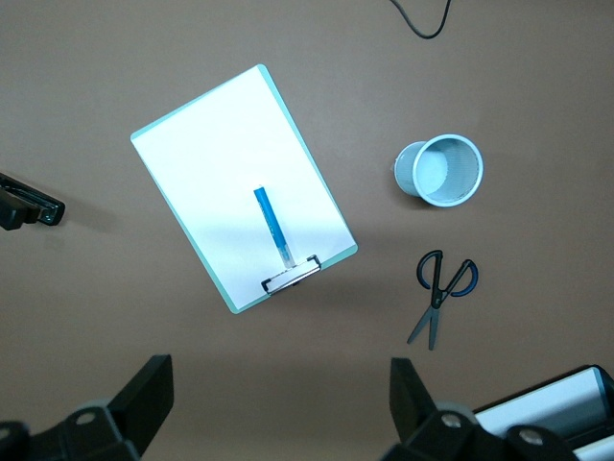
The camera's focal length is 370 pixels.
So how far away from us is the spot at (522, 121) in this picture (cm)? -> 55.1 cm.
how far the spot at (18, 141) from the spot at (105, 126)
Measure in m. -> 0.127 m.
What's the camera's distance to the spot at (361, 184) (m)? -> 0.559 m.
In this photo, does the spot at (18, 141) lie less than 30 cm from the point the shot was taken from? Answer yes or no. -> No.
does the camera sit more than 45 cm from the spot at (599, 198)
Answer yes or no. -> Yes.
